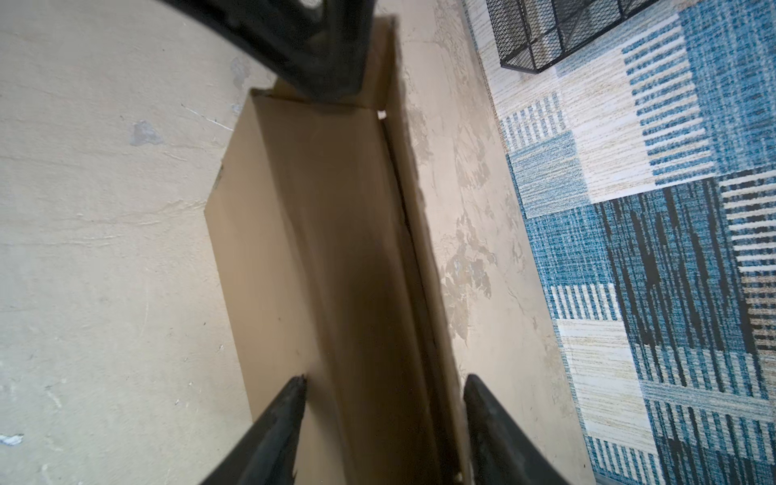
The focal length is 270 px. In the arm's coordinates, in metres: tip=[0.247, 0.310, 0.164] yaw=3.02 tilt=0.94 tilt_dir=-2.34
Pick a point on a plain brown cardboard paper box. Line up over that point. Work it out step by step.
Plain brown cardboard paper box: at (316, 216)
Where the gripper would land: (253, 349)
Gap right in the picture ≈ -0.027 m, ignoring height (the point only appears right of the landing spot because of the viewpoint)
Gap up in the picture ≈ 0.055 m
Picture right, in the arm's axes = (cos(yaw), sin(yaw)) = (cos(3.02), sin(3.02)) = (-0.993, 0.121)
Picture up, in the arm's axes = (-sin(yaw), cos(yaw)) = (-0.121, -0.993)
Move = gap right * picture right + gap up * picture up = -0.027 * (-0.993, 0.121) + 0.055 * (-0.121, -0.993) = (0.020, -0.058) m
Target = tip + move = (0.247, 0.310) + (0.020, -0.058) = (0.267, 0.252) m
Length of the move = sqrt(0.020^2 + (-0.058)^2) = 0.061 m
Lined up before moving (within 0.02 m)? 0.061 >= 0.02, so no
